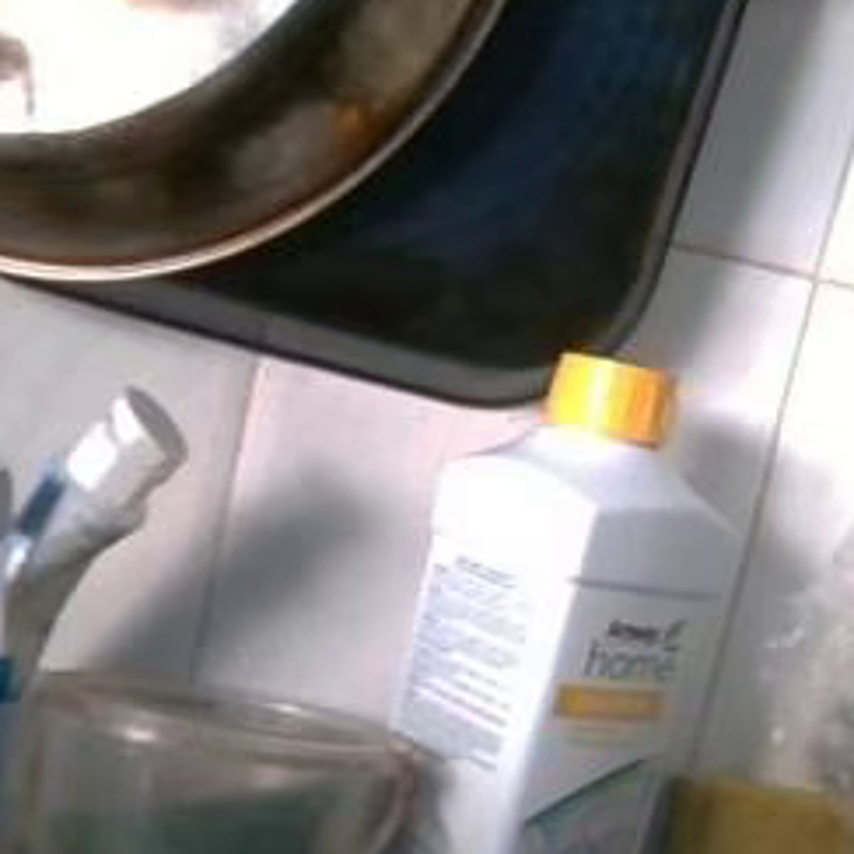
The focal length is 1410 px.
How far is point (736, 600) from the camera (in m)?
0.528
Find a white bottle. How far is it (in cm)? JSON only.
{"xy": [575, 572], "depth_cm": 41.7}
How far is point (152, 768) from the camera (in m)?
0.412
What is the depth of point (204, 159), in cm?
41.9
